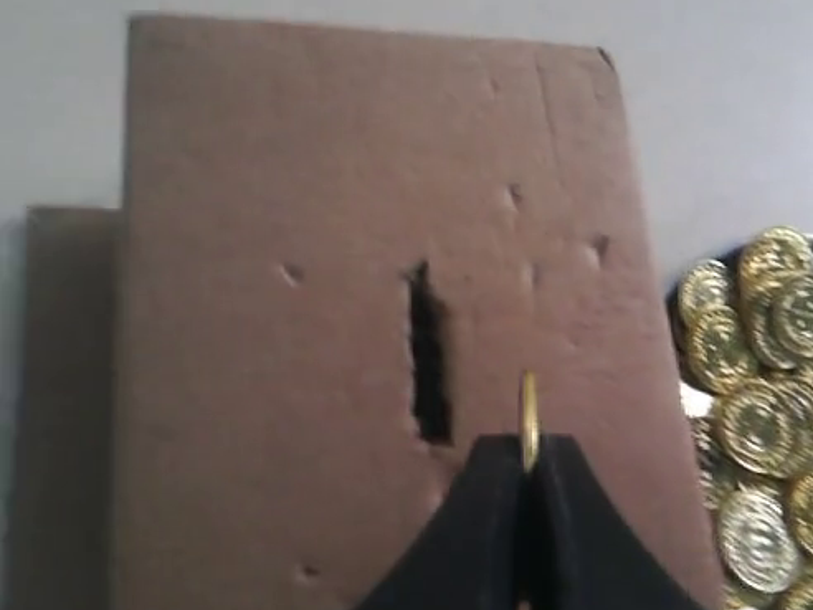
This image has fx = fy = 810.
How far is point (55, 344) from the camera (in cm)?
27.6
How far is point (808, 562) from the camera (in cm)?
30.8
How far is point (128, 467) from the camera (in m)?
0.17
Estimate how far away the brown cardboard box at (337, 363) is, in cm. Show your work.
True span ≈ 13.2 cm
Edges: (118, 363), (675, 363)
Span in pixels = 675 - 118 = 557 px
Depth = focal length · true span / span in pixels = 810 · 13.2 / 557 = 19.2 cm
